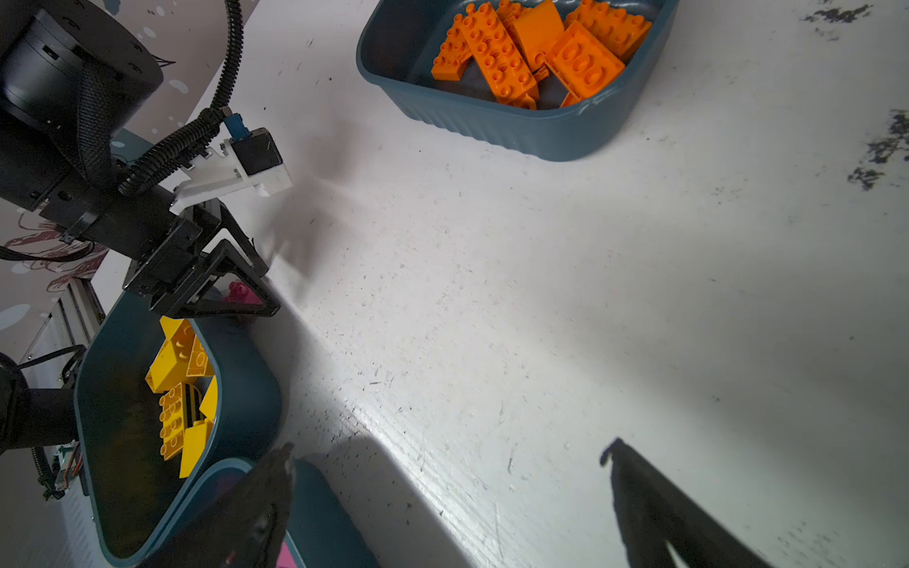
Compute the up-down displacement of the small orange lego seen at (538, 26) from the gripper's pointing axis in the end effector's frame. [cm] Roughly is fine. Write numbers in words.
up by fourteen centimetres
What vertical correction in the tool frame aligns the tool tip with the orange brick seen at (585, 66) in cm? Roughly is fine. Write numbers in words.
up by eleven centimetres
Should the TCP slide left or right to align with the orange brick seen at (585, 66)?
right
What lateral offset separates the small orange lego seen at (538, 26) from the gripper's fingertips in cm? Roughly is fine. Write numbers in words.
right by seven centimetres
